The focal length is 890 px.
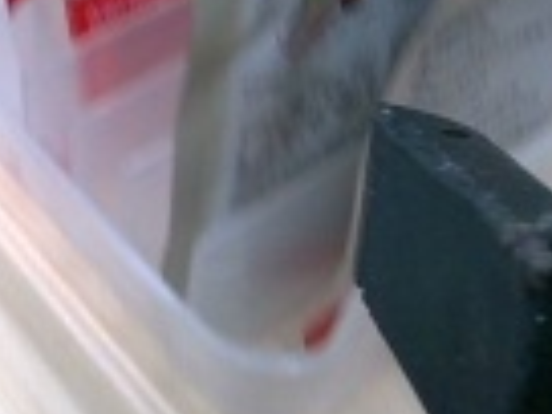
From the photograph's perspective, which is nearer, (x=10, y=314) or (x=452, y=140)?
(x=452, y=140)

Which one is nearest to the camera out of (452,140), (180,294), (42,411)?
(452,140)

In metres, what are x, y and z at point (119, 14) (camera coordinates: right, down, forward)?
(-0.045, -0.056, 0.251)

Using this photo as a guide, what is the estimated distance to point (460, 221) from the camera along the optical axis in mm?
85

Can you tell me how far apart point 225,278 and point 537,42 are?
9.1 cm

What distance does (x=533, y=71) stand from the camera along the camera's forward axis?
0.227 m

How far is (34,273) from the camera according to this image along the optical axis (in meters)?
0.271

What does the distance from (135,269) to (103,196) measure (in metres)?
0.038

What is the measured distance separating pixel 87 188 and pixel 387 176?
0.518 feet

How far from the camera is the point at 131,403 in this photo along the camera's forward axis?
248mm

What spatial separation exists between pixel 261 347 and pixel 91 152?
0.067 m

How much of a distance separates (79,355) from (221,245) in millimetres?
82

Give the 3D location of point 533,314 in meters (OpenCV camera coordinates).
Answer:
(0.019, 0.008, 0.076)

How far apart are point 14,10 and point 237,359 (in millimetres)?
110

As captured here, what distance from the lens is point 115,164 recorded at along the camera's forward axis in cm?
24.3

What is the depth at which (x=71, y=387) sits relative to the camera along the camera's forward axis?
0.249 metres

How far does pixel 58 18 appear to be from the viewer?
0.790ft

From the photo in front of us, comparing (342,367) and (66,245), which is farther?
(66,245)

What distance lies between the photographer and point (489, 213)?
0.081 m

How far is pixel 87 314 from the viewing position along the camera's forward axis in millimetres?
265

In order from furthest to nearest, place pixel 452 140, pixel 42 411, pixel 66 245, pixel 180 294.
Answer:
pixel 66 245, pixel 42 411, pixel 180 294, pixel 452 140

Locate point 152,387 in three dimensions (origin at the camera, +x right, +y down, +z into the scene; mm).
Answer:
(-35, 50, 253)
